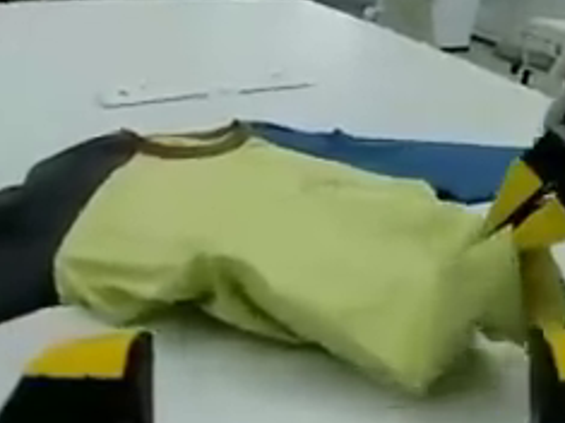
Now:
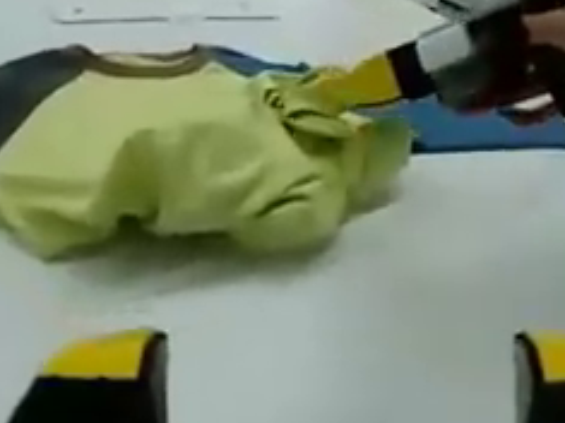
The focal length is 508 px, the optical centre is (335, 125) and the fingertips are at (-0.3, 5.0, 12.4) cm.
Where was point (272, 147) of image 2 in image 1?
[320, 218]
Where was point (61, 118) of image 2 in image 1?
[120, 201]
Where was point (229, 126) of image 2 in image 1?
[277, 199]
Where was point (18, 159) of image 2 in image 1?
[85, 242]
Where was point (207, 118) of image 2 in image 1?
[256, 193]
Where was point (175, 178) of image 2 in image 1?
[233, 254]
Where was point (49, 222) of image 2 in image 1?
[122, 299]
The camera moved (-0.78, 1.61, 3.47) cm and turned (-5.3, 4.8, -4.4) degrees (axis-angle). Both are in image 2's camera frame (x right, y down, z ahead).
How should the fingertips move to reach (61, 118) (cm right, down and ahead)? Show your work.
Same point in image 1: (120, 201)
Lens distortion: too large to triangulate
Depth by eye ~ 30.9 cm
Right of the camera ~ -18.6 cm
Down from the camera ~ -0.4 cm
From the fingertips = (right, down, depth) - fingertips = (-18.6, -0.4, 30.9) - (-0.3, 5.0, 12.4) = (-18.3, -5.4, 18.5) cm
Between the fingers? no
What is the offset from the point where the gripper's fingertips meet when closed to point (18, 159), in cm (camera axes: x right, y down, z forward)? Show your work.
Same point in image 1: (85, 242)
Lens distortion: too large to triangulate
Depth by eye ~ 25.5 cm
Right of the camera ~ -18.6 cm
Down from the camera ~ 2.0 cm
From the fingertips = (right, down, depth) - fingertips = (-18.6, 2.0, 25.5) - (-0.3, 5.0, 12.4) = (-18.3, -3.0, 13.1) cm
Between the fingers? no
